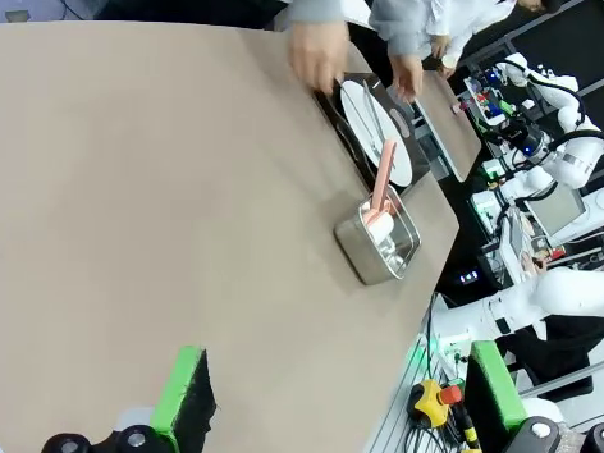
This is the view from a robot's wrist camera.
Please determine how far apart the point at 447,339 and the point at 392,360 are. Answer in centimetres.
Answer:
The direct distance between the point at 447,339 and the point at 392,360 works out to 53.1 centimetres.
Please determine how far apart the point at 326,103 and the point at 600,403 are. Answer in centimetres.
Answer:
The direct distance between the point at 326,103 and the point at 600,403 works out to 311.3 centimetres.
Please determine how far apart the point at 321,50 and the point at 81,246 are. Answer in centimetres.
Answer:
The direct distance between the point at 321,50 and the point at 81,246 works out to 53.8 centimetres.
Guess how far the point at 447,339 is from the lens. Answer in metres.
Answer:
The range from the camera to the point at 447,339 is 1.125 metres.
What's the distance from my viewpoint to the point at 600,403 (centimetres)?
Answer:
The z-distance from the camera to the point at 600,403 is 264.0 centimetres.
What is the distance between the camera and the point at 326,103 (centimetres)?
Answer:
Measured from the camera, the point at 326,103 is 84.0 centimetres away.
